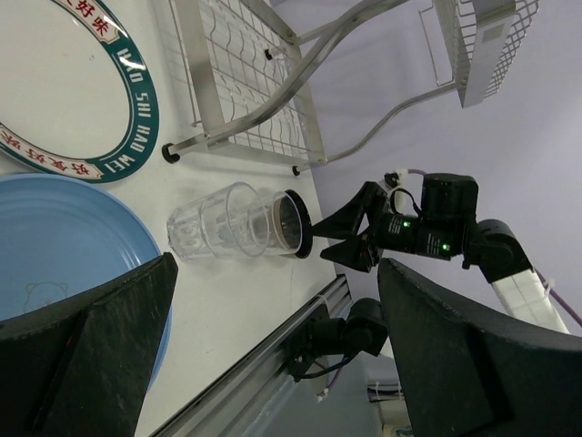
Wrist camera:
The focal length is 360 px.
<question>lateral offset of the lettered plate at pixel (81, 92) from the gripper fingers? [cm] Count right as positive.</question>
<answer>-19.2</answer>
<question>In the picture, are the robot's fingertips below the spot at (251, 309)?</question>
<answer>no</answer>
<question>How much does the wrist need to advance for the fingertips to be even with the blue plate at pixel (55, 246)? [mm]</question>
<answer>77</answer>
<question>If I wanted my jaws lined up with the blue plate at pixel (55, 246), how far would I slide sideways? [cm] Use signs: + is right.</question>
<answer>-17.9</answer>
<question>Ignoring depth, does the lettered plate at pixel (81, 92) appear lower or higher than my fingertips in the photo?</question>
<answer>higher</answer>
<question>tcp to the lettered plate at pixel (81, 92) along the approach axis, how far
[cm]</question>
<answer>21.9</answer>
